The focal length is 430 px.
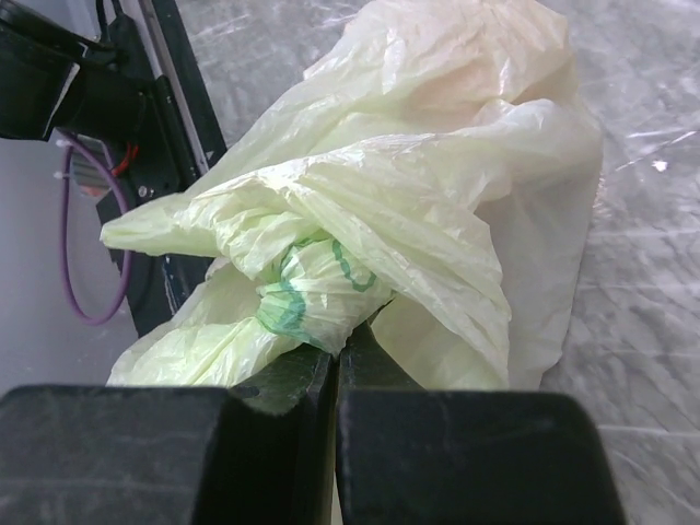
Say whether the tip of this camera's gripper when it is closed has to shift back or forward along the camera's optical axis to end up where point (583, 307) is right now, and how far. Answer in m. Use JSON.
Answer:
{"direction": "forward", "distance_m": 0.090}

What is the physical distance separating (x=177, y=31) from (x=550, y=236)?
1.230 ft

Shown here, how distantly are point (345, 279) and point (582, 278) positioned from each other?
0.187m

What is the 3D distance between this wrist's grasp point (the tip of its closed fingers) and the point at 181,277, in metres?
0.267

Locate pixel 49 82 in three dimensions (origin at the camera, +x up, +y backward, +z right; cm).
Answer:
(12.6, -30.2, -21.9)

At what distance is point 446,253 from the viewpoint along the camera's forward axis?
12.0 centimetres

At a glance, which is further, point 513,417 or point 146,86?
point 146,86

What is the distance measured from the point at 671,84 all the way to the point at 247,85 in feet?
0.958

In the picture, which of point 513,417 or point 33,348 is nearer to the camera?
point 513,417

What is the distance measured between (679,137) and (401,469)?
267 millimetres

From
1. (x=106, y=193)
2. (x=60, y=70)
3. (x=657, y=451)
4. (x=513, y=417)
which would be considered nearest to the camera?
(x=513, y=417)

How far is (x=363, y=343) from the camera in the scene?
104 mm

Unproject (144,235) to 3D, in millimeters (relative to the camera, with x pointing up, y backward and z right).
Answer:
(7, -118, -59)

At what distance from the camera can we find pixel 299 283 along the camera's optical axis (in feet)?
0.332

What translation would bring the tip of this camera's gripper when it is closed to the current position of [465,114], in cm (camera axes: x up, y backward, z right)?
(7.2, -0.9, 4.5)

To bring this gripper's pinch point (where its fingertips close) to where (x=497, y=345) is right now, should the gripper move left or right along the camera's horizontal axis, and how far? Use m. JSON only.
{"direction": "right", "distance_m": 0.046}

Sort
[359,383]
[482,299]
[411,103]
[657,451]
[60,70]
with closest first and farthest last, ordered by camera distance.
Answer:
[359,383], [482,299], [411,103], [657,451], [60,70]

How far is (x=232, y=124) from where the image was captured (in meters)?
0.360

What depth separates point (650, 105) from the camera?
0.753 ft

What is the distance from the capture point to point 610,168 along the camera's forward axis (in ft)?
0.776

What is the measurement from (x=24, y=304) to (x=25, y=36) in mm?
313

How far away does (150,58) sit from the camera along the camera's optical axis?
1.321ft

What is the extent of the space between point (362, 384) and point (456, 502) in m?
0.051

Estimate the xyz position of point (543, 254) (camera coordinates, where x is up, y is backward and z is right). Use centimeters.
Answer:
(0.3, -23.0, 9.9)

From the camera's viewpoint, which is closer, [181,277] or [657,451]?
[657,451]

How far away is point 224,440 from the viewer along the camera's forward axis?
0.034m

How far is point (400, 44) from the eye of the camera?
0.153 metres
